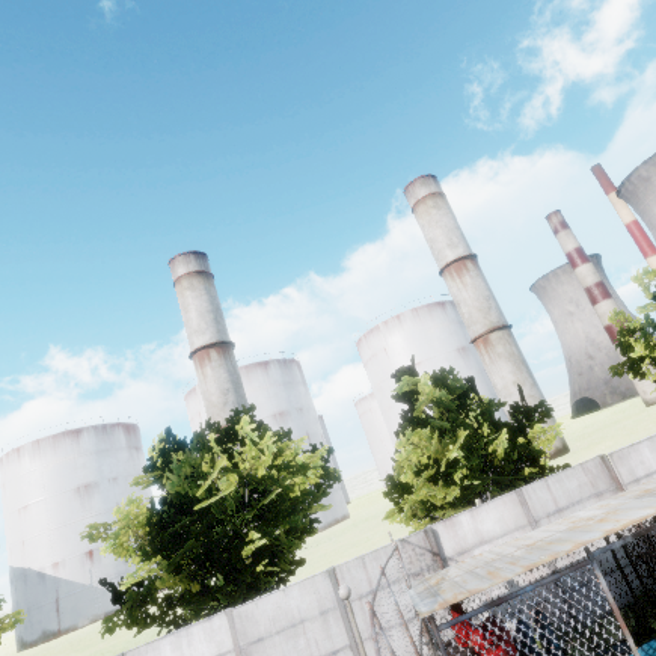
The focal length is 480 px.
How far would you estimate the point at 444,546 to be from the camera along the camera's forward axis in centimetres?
1383

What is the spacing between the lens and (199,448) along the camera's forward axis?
18.7 m

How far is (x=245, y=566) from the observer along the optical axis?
16664 mm

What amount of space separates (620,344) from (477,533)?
33.5 feet

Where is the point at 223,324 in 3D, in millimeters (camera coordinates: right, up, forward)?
(-13723, 648, 66786)

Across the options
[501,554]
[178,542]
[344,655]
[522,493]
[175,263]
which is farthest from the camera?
[175,263]

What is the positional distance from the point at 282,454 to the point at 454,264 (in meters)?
52.0

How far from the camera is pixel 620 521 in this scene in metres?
8.86

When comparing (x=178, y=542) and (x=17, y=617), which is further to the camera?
(x=17, y=617)

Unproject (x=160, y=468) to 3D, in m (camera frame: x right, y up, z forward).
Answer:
(-6.37, -5.35, 19.68)

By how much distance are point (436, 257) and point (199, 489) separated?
56.3m

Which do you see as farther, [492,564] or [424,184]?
[424,184]

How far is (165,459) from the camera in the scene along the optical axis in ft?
63.5

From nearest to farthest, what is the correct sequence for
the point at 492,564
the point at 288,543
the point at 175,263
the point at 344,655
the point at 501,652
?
the point at 501,652
the point at 492,564
the point at 344,655
the point at 288,543
the point at 175,263

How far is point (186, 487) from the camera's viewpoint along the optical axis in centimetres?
1679

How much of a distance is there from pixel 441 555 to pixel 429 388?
5660 millimetres

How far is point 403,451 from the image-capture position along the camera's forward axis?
625 inches

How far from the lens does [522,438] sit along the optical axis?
15.9 m

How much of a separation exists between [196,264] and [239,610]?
59.1 meters

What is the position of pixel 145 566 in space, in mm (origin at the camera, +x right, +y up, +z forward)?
(-6054, -7980, 17414)

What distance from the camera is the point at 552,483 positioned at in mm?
14116

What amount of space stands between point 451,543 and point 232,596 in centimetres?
751
